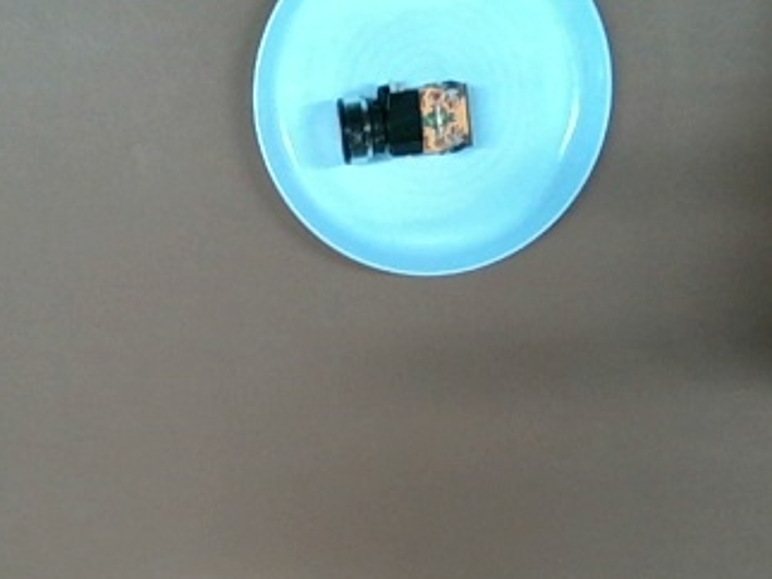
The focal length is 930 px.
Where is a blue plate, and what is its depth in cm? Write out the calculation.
Pixel: (529, 166)
Opposite edges: (254, 90), (613, 90)
Apparent size = 613 − 254 = 359 px
Physical size ≈ 18.8 cm
Depth = focal length × physical size ÷ apparent size = 930 × 18.8 ÷ 359 = 48.7 cm
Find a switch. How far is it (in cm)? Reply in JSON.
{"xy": [405, 128], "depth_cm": 47.3}
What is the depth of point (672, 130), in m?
0.51
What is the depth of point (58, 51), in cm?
49.2
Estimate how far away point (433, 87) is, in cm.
47.2
